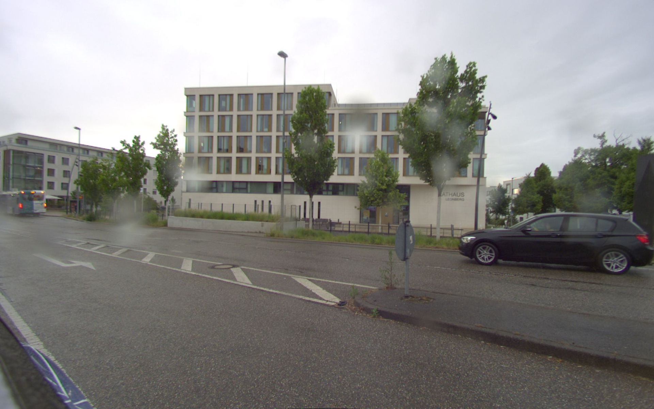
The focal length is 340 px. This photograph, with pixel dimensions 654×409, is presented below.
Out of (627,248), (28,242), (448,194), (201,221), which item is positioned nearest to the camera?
(627,248)

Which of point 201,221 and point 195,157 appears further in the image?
point 195,157

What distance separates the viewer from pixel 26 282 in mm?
7093

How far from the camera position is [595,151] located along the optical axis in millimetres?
52721

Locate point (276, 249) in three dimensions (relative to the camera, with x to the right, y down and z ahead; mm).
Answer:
(-1718, 1707, 12861)

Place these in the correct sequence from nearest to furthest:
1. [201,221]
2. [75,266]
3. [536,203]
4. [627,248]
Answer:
[627,248], [75,266], [201,221], [536,203]

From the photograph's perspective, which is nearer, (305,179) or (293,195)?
(305,179)

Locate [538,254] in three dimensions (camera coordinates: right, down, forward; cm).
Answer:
(545, 125, 854)

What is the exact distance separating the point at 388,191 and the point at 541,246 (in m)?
20.1

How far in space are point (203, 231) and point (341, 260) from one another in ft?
45.5

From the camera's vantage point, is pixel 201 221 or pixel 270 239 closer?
pixel 270 239

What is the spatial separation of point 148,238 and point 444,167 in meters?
14.7

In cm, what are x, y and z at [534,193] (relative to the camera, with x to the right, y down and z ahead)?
(2816, -124, 4509)

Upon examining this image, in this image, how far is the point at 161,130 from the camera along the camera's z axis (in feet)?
83.6

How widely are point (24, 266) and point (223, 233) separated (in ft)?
37.9

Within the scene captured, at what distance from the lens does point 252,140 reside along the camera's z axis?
2108 inches

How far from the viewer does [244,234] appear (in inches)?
768

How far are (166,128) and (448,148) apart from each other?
2088 cm

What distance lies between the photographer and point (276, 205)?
2098 inches

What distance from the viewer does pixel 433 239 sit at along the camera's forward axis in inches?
581

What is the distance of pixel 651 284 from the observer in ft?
21.9

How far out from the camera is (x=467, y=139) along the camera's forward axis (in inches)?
601

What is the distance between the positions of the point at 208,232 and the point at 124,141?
13507mm
